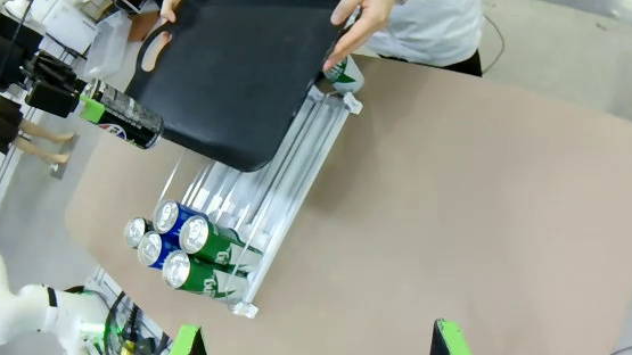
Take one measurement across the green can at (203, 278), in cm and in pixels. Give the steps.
Physical span ≈ 4.3 cm
Endpoints: (198, 293), (209, 264)
Apparent span = √((209 - 198)² + (293 - 264)²) = 31 px
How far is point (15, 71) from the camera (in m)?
0.339
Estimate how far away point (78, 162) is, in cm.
276.0
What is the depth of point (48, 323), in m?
0.796
